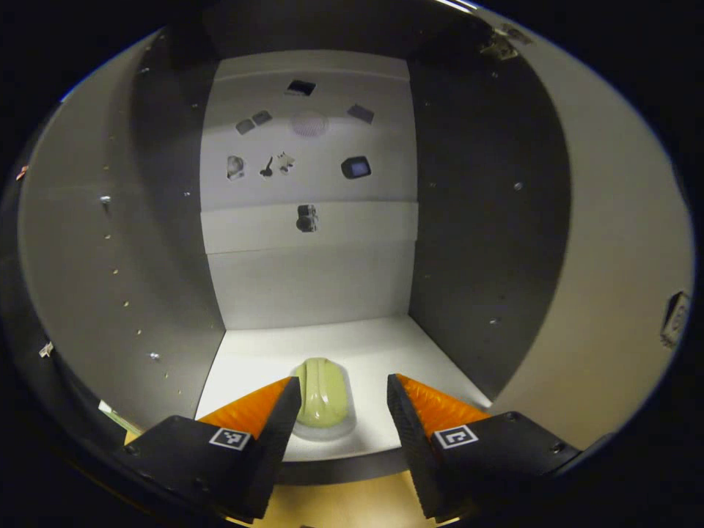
The real-world distance between the spot at (314, 114) and the open cabinet located at (167, 242) is approximately 318mm.
The real-world distance between the spot at (394, 269) and the spot at (477, 352) is approximately 223mm.
The real-world distance between the spot at (448, 125) and the spot at (257, 352) is approximately 487mm.
